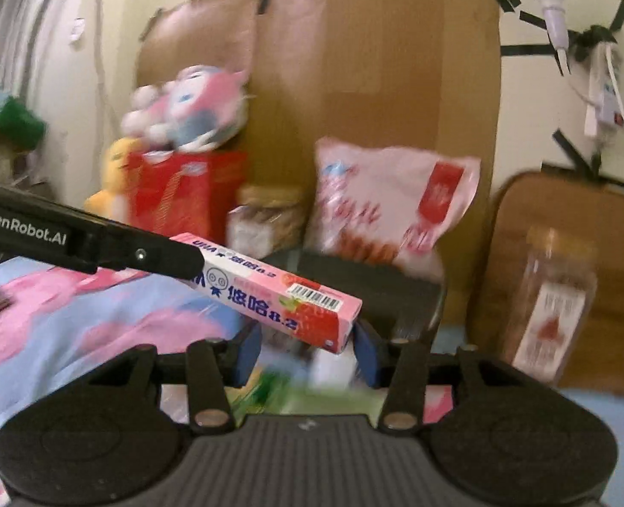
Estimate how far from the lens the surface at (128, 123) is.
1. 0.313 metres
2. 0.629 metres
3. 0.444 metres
3

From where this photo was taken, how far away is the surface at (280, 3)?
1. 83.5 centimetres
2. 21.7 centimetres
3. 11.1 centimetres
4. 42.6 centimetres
4

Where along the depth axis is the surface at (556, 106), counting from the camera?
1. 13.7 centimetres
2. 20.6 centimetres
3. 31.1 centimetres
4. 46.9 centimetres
3

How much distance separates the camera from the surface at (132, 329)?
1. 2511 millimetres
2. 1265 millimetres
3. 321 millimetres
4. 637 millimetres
3

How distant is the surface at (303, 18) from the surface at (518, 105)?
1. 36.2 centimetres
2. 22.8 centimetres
1

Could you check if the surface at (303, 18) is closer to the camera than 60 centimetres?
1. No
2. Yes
2

